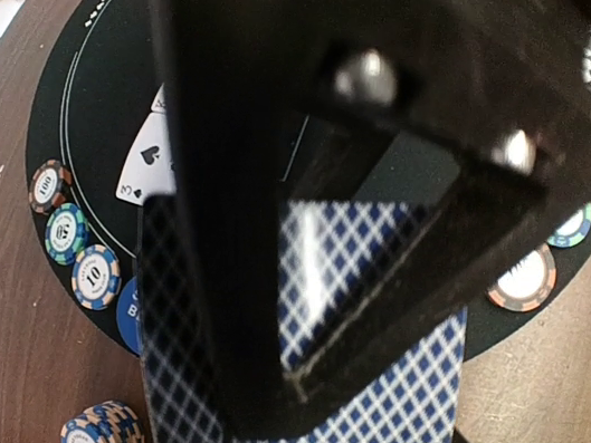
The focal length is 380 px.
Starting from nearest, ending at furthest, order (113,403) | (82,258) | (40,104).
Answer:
(113,403), (82,258), (40,104)

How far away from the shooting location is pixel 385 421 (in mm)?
60

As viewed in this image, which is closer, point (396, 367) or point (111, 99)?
point (396, 367)

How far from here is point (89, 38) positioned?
0.919ft

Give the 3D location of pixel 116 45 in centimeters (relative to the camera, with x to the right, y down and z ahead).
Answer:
(-14.9, -14.6, 26.6)

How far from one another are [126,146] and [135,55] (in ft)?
0.27

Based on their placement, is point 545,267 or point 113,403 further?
point 113,403

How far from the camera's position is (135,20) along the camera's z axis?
269mm

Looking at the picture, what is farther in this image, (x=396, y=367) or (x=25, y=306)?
(x=25, y=306)

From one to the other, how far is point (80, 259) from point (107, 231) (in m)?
0.03

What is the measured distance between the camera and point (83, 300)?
20.8 centimetres

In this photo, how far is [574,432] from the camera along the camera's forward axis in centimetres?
13.6

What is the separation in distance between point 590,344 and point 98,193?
1.012 ft

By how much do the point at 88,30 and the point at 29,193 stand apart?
0.16 metres

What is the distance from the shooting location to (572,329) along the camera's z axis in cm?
15.0

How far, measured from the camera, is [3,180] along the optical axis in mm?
270

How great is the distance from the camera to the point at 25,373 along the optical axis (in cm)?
21.9

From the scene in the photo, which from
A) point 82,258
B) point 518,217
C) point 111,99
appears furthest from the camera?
point 111,99

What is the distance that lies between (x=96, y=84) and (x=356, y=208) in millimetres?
283

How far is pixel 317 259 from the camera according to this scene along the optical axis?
0.191 ft

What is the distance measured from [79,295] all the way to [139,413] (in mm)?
82

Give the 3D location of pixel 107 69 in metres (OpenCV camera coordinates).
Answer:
(-0.151, -0.121, 0.261)

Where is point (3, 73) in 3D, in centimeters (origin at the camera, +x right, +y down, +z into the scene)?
(-33.2, -16.9, 31.8)
